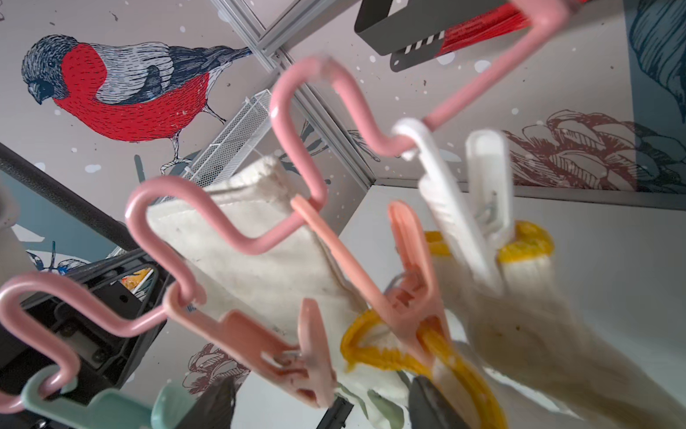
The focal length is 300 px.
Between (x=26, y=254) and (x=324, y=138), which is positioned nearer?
(x=26, y=254)

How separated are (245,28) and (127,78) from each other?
0.831 feet

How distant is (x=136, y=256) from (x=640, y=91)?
0.533 meters

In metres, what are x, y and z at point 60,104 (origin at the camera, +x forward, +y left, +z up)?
(0.476, 0.493, 0.178)

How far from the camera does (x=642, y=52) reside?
13.81 inches

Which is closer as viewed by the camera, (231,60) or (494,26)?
(494,26)

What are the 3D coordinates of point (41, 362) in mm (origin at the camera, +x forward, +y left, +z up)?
(136, 153, -70)

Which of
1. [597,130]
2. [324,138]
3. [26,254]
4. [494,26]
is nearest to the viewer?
[26,254]

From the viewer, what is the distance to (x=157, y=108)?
1.841ft

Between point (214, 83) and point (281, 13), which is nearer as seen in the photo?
point (281, 13)

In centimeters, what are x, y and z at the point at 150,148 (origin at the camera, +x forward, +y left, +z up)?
(56.3, 38.6, 12.4)

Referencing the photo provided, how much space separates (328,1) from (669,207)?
514 mm

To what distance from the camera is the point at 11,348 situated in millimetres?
127

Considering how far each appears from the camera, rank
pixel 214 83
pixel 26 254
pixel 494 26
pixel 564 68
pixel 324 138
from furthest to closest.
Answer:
pixel 324 138 → pixel 214 83 → pixel 564 68 → pixel 494 26 → pixel 26 254

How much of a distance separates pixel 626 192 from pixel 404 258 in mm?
502

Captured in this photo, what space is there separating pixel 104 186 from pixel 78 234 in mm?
94

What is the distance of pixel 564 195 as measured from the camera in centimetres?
49.8

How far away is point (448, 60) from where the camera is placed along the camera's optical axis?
48.4 centimetres

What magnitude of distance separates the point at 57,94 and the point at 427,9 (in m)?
0.607

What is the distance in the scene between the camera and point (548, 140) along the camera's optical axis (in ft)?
1.591

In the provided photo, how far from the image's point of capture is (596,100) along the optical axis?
0.410m

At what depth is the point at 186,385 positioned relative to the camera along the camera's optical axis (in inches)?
25.76

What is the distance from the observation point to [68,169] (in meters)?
0.492
